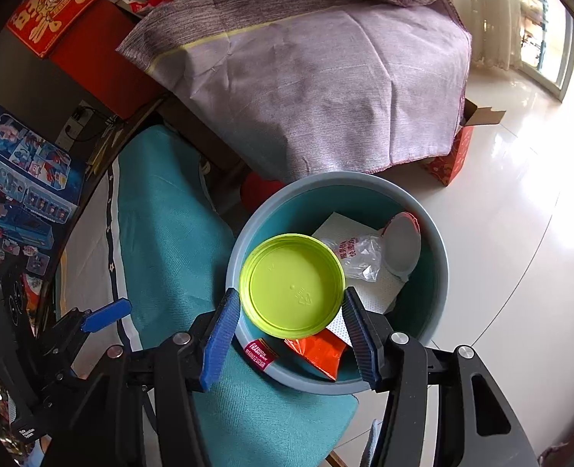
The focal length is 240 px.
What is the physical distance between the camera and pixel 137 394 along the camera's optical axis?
5.3 centimetres

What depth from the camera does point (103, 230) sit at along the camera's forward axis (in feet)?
1.203

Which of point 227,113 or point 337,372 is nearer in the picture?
point 337,372

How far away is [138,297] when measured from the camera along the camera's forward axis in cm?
25.1

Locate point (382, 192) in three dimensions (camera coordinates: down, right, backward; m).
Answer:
(-0.044, 0.103, -0.237)

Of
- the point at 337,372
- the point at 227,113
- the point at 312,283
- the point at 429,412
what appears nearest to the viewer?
the point at 312,283

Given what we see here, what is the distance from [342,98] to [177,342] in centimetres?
29.3

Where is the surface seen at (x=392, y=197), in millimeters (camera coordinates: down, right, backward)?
(-38, 111, -229)

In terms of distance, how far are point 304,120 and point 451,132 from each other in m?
0.326

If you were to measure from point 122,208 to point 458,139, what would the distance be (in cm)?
71.7

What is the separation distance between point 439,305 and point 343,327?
3.73 inches

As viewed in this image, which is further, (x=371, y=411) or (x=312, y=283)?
(x=371, y=411)

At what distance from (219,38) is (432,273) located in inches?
21.18

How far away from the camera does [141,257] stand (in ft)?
0.894

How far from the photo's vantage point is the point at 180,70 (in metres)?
0.372

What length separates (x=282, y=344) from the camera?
9.76 inches

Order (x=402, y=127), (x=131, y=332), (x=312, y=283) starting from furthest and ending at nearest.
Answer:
(x=402, y=127) > (x=131, y=332) > (x=312, y=283)

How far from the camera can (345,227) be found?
29.4 cm

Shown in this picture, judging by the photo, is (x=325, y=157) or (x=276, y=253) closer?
(x=276, y=253)

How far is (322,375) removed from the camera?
0.660ft

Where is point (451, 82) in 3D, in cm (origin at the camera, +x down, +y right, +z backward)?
(-26.4, 28.4, -27.3)

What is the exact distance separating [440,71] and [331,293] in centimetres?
38.3

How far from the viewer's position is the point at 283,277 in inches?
5.12
